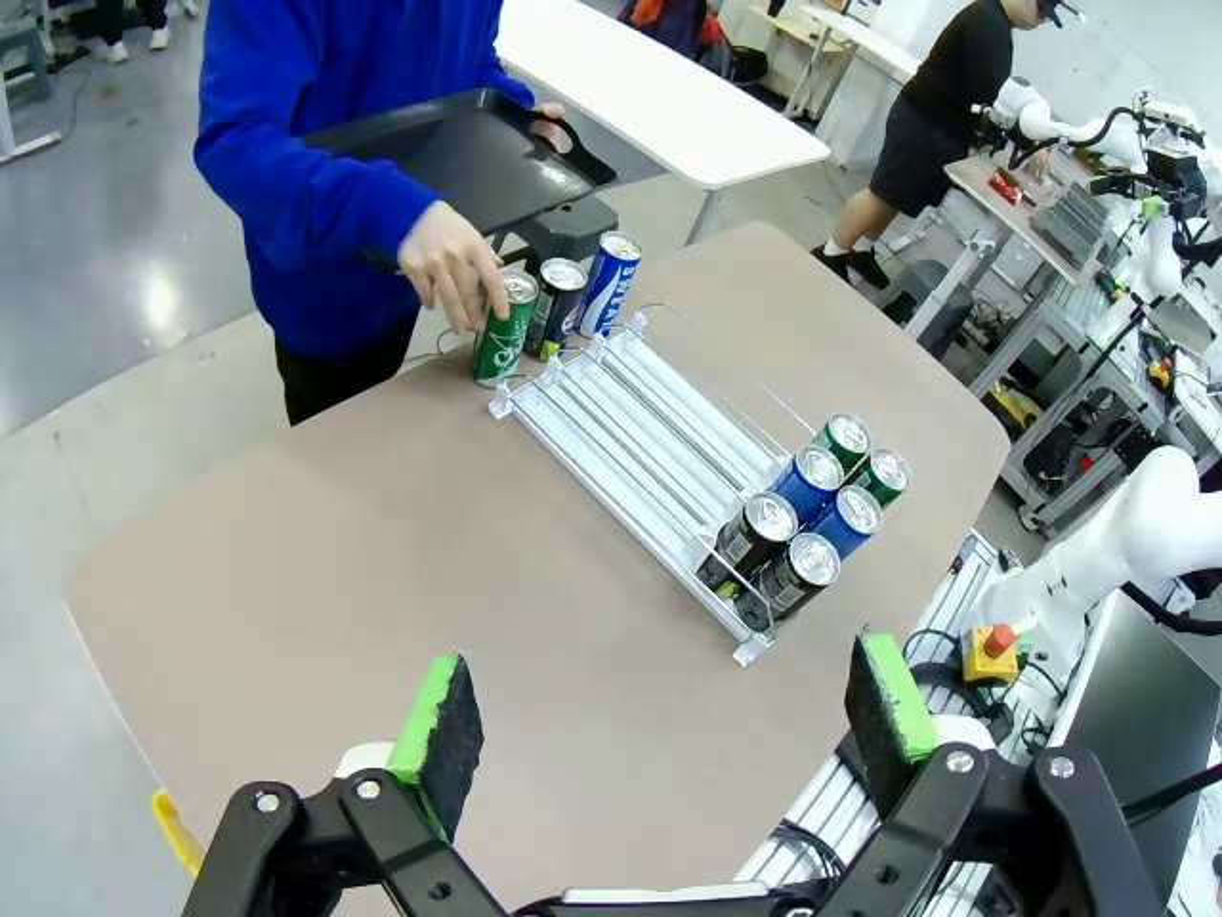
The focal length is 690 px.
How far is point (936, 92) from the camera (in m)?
1.84
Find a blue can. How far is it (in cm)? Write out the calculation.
Pixel: (812, 476)
Edges: (788, 466), (830, 498)
Size in the image = sqrt((830 - 788)^2 + (498 - 466)^2) = 53 px
Real size ≈ 5.0 cm
Distance from the camera = focal length * real size / size in the image = 690 * 5.0 / 53 = 65.1 cm
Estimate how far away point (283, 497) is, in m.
0.60
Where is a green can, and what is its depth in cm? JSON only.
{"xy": [499, 344], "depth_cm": 70.7}
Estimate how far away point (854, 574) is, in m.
0.76
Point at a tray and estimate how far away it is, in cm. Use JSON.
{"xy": [464, 144], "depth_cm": 78.4}
